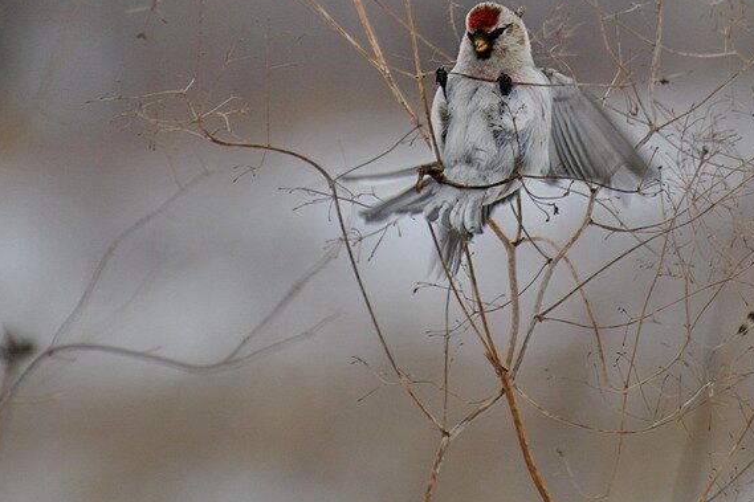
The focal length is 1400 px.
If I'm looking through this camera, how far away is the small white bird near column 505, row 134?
Depth: 503 mm.
